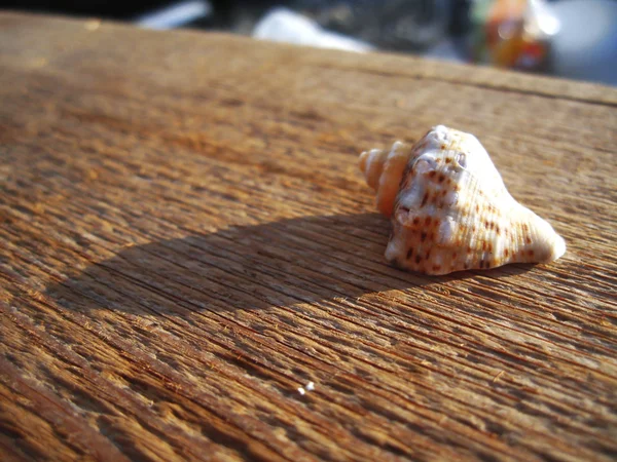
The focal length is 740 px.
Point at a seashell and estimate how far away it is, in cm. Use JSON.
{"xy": [452, 207], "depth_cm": 11.1}
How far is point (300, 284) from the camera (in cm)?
11.3
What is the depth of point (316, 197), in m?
0.127
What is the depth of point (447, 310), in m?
0.108
